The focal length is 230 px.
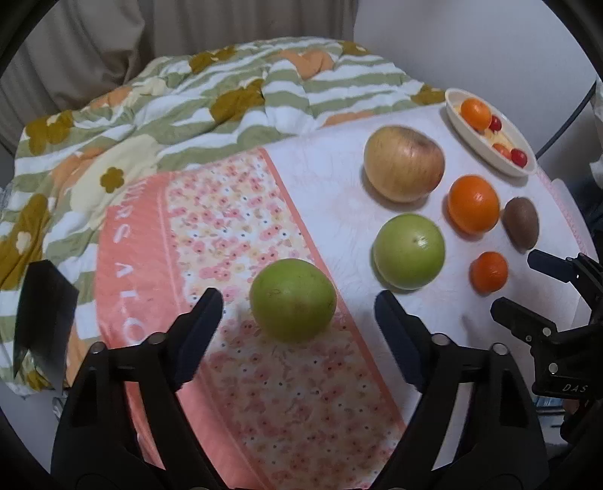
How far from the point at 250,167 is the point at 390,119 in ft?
0.668

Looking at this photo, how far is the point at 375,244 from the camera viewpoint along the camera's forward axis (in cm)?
15.8

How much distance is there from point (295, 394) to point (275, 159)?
205 mm

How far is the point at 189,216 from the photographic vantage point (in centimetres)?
18.8

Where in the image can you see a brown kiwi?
(521, 224)

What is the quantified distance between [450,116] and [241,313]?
369 mm

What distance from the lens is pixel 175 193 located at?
0.649 feet

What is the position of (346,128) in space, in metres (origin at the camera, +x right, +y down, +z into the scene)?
(0.055, -0.122, 0.254)

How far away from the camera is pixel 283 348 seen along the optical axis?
0.145 meters

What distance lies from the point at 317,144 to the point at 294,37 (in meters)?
1.297

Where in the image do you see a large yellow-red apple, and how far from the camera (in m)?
(403, 163), 0.156 m

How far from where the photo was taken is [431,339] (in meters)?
0.069

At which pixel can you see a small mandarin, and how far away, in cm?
(489,272), 14.4 cm

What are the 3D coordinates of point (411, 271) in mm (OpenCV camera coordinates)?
(71, 26, 134)

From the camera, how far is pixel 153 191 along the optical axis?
201 mm

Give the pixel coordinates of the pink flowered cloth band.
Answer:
(241, 234)

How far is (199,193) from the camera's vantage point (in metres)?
0.200

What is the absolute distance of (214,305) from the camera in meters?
0.099

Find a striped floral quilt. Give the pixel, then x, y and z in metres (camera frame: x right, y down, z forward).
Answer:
(189, 98), at (-0.331, -0.394, 0.553)

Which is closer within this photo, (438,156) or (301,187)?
(438,156)

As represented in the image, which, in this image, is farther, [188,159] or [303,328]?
[188,159]

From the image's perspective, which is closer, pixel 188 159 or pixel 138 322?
pixel 138 322
